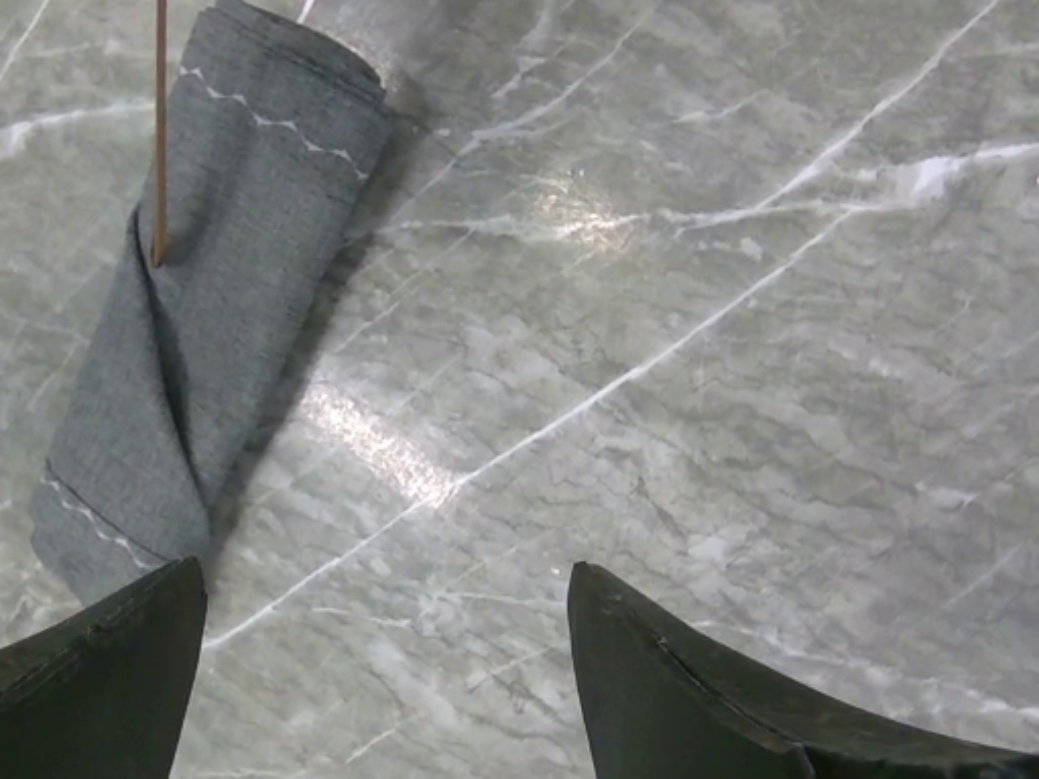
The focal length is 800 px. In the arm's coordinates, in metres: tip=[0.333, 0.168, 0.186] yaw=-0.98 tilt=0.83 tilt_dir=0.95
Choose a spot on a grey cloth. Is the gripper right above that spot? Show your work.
Grey cloth: pixel (279, 121)
Where the gripper would land: (562, 486)
Error right in the picture ≈ -0.099 m
Error up in the picture ≈ 0.135 m
Picture right, in the arm's axes = (cos(yaw), sin(yaw)) = (cos(-0.98), sin(-0.98)) = (0.557, -0.830)
Picture up, in the arm's axes = (-sin(yaw), cos(yaw)) = (0.830, 0.557)
Move = error right · picture right + error up · picture up = -0.099 · (0.557, -0.830) + 0.135 · (0.830, 0.557) = (0.057, 0.157) m
Target = tip + move = (0.333, 0.168) + (0.057, 0.157) = (0.390, 0.325) m
Length of the move = √(0.057² + 0.157²) = 0.167 m
Lined up (within 0.02 m)? 0.167 ≥ 0.02, so no
